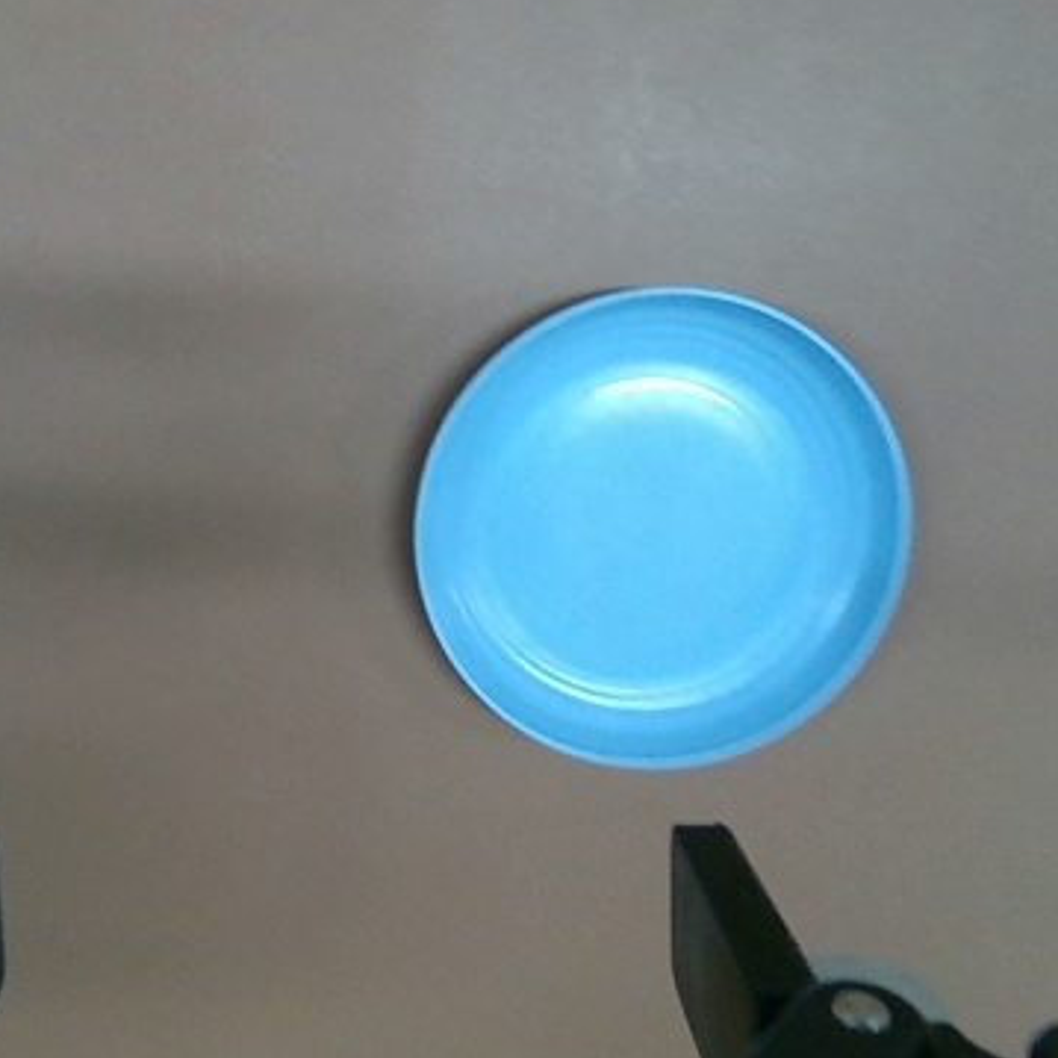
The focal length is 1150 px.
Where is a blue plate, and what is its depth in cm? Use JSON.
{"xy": [664, 511], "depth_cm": 46.9}
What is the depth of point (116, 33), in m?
0.440
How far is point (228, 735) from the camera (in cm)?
48.9
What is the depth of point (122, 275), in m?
0.456
